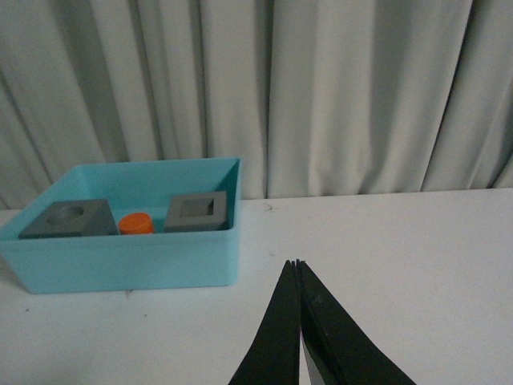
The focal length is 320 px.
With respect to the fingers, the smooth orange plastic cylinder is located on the left.
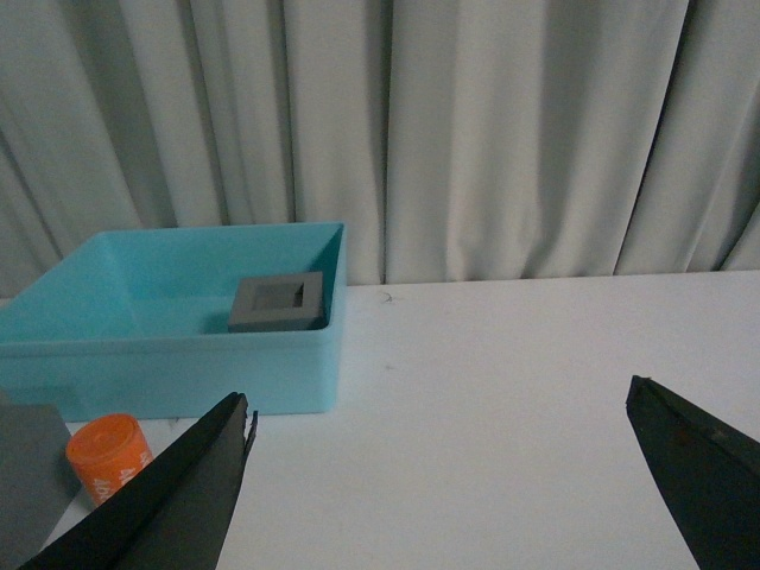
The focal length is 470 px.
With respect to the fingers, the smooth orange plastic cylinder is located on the left.
